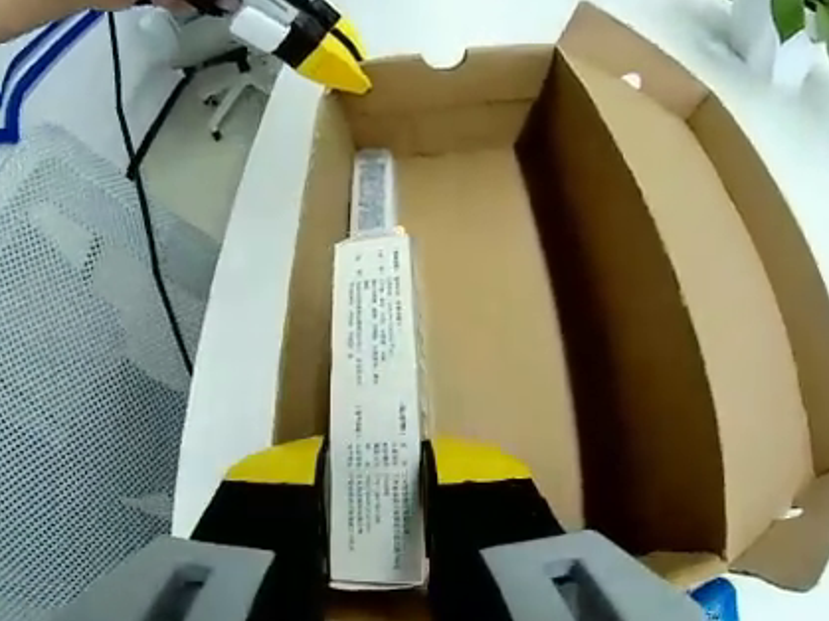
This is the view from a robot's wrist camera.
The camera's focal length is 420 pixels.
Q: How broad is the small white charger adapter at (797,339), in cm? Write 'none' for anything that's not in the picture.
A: none
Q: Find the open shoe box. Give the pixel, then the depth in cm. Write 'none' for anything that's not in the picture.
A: (572,285), 22.6 centimetres
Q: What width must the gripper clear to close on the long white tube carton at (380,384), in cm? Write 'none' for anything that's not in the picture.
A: 2.7
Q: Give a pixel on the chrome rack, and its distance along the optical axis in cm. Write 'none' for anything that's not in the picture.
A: none
